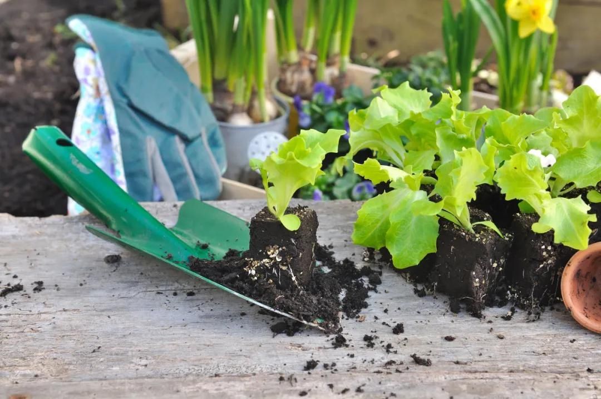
depth to the gardening glove at (144, 115) = 30.7 in
